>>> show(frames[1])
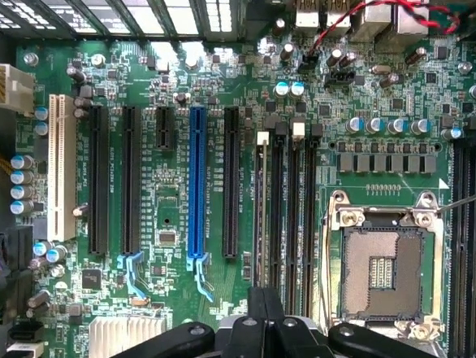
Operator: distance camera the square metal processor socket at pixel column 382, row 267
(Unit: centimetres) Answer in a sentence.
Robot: Its depth is about 20.1 centimeters.
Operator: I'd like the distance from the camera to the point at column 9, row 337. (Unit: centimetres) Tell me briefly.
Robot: Depth: 19.6 centimeters.
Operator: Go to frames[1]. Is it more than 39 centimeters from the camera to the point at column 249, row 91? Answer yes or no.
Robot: no
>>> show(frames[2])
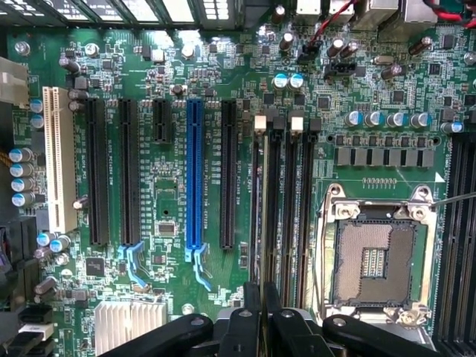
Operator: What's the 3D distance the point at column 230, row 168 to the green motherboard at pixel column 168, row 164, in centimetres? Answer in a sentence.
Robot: I'd say 4.0 centimeters.
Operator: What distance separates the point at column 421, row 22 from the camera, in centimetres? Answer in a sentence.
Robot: I'd say 14.7 centimeters.
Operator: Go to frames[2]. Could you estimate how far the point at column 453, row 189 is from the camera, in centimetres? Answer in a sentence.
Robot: That's 18.5 centimeters.
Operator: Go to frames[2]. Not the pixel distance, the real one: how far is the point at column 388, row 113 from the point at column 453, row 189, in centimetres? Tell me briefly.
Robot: 6.5 centimeters or so.
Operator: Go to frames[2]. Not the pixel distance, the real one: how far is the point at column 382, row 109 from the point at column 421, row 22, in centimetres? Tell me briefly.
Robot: approx 5.0 centimeters
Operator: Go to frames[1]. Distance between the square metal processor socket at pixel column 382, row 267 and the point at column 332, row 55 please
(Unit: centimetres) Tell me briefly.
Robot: ~13.5 centimeters
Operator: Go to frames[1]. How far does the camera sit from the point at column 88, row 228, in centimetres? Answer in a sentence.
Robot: I'd estimate 19.4 centimeters.
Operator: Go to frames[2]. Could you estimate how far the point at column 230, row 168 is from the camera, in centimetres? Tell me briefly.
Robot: Depth: 18.2 centimeters.
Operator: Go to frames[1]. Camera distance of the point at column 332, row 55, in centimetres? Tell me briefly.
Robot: 18.9 centimeters or so.
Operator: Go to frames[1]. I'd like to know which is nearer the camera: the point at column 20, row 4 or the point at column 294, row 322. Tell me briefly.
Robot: The point at column 294, row 322.
